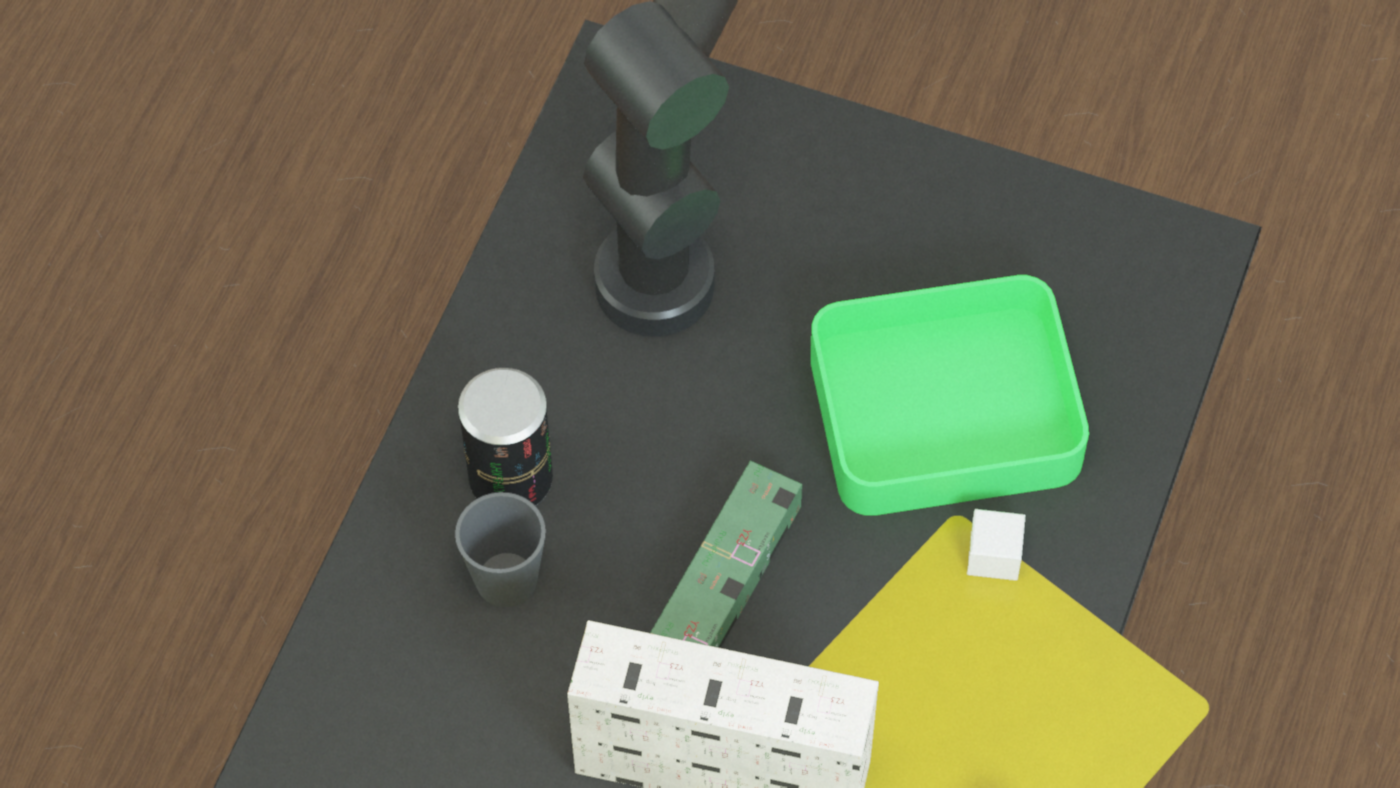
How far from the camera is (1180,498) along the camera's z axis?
3327 millimetres

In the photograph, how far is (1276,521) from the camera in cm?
331.3

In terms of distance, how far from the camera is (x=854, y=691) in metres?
2.29

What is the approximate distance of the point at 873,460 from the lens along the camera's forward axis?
2.54 metres

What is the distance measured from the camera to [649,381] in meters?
2.58

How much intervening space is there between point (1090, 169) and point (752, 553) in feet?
3.92

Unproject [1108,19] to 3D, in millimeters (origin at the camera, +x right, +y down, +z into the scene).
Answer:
(459, -421, 3625)

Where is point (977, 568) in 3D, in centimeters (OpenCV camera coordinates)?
(21.3, 13.4, 248.0)

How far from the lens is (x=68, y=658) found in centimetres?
324.4

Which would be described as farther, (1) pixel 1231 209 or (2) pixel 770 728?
(1) pixel 1231 209

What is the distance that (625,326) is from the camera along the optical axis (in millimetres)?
2593

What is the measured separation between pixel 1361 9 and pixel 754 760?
1.65m

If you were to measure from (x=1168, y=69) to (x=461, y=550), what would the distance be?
1.45m

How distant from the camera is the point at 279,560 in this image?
329.7 cm

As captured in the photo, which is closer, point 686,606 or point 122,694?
point 686,606

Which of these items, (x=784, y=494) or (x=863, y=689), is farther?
(x=784, y=494)

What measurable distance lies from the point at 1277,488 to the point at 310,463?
1002 mm
